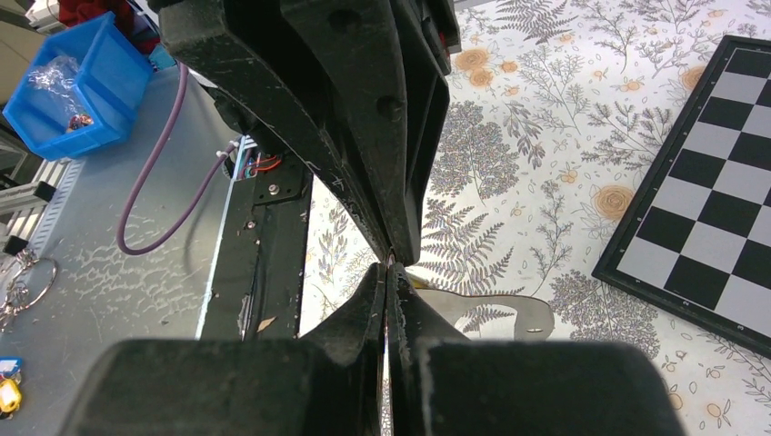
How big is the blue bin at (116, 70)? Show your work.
True size ≈ 24.8 cm
Edge pixels: (20, 136), (138, 52)
Size in pixels = √((138 - 20)² + (136 - 52)²) = 145 px
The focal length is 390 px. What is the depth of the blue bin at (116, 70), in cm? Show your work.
Distance = focal length · true size / size in pixels = 390 · 24.8 / 145 = 66.7 cm
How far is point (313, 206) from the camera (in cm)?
49.4
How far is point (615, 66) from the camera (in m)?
0.463
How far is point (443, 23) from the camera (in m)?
0.149
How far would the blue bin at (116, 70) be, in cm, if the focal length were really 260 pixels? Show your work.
Distance = focal length · true size / size in pixels = 260 · 24.8 / 145 = 44.5 cm
